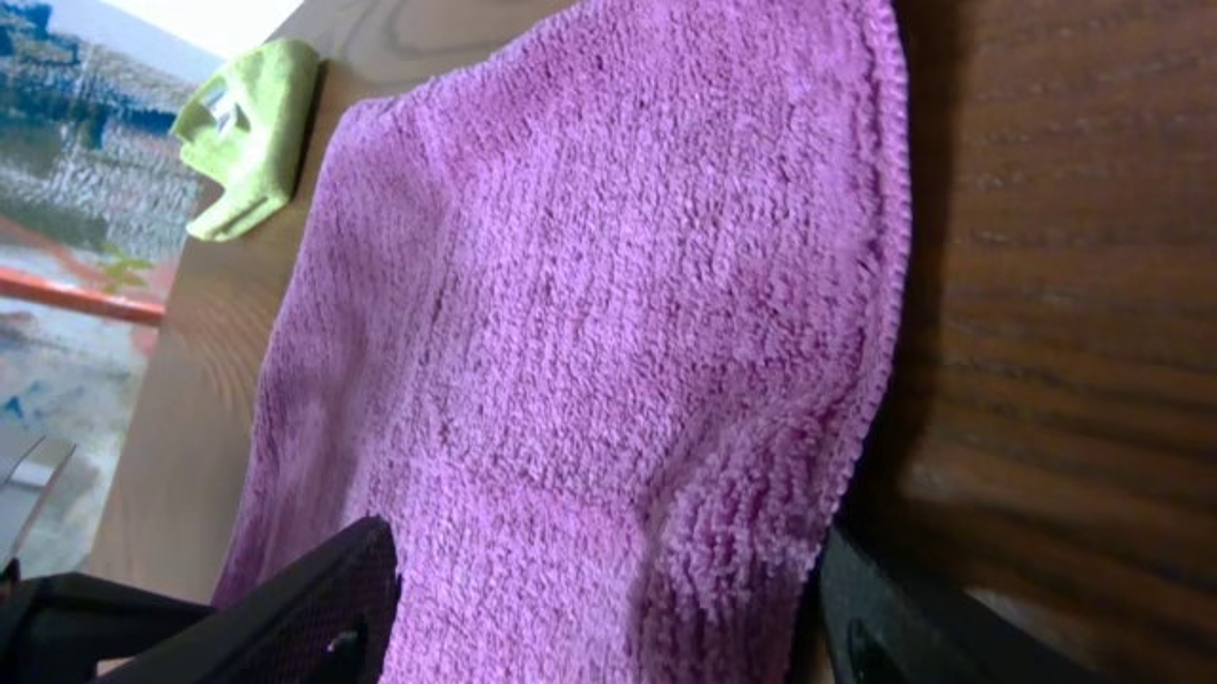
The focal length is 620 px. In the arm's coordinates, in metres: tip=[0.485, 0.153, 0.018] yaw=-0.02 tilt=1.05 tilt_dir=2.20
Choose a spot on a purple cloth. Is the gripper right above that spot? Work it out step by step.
Purple cloth: at (577, 369)
Where the gripper would land: (659, 565)
Offset right in the image: about -0.035 m
Offset up in the image: about 0.043 m
Image right, in the arm's axes = (cos(yaw), sin(yaw)) = (cos(-0.02), sin(-0.02)) = (1.000, -0.020)
Image up, in the arm's axes = (-sin(yaw), cos(yaw)) = (0.020, 1.000)
Move = offset right * image right + offset up * image up = -0.035 * (1.000, -0.020) + 0.043 * (0.020, 1.000) = (-0.034, 0.044) m
New position = tip + move = (0.485, 0.153) + (-0.034, 0.044) = (0.451, 0.197) m
Distance to move = sqrt((-0.034)^2 + 0.044^2) = 0.056 m
Lined up (within 0.02 m)? 0.056 >= 0.02, so no
